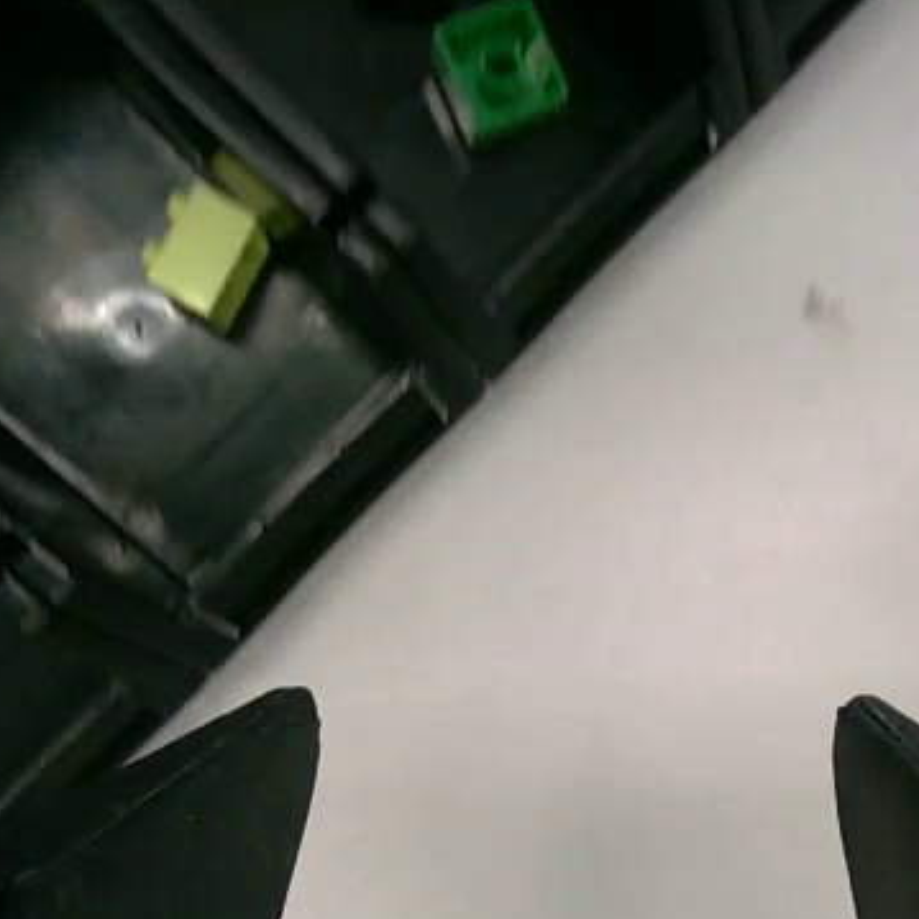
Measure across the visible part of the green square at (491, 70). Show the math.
True span ≈ 3.6 cm
Endpoints: (443, 90), (552, 46)
Apparent span = √((552 − 443)² + (90 − 46)²) = 118 px
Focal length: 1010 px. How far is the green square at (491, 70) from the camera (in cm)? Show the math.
Depth = focal length × true span / apparent span = 1010 × 3.6 / 118 = 30.8 cm
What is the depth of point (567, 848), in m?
0.35
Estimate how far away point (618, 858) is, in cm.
35.7
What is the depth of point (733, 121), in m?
0.31
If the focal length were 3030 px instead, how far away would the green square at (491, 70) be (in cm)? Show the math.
Depth = focal length × true span / apparent span = 3030 × 3.6 / 118 = 92.4 cm
